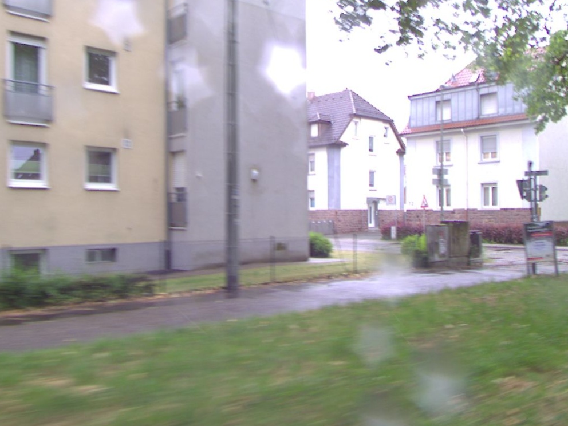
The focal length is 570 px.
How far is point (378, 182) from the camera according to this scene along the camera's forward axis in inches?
1991

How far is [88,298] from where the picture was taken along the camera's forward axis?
1062 centimetres

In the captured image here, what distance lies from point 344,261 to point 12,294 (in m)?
11.1

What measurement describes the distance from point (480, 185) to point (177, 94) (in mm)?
25926

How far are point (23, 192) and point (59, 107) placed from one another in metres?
2.43

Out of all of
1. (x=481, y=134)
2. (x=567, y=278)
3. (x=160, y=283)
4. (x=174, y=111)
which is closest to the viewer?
(x=567, y=278)

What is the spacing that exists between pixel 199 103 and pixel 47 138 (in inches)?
172

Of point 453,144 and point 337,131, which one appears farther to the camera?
point 337,131

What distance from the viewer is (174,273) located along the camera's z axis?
16087mm

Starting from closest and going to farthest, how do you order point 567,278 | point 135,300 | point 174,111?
point 135,300, point 567,278, point 174,111

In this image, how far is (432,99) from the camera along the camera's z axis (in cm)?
4032

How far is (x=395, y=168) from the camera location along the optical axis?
173 feet

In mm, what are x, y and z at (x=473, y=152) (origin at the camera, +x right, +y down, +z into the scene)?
(12557, -3903, 38062)

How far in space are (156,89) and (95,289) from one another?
8.22m

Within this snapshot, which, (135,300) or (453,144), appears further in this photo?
(453,144)

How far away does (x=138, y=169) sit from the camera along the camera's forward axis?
16.8m

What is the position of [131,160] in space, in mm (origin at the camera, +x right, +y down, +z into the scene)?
(-4501, -1502, 16678)

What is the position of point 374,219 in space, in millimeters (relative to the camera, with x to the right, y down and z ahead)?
(7986, 494, 50541)

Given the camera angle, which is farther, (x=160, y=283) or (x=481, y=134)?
(x=481, y=134)

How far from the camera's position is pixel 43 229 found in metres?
14.9

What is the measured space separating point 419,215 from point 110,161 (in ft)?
94.5

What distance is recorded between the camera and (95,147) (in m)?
16.1

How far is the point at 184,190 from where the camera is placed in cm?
1709
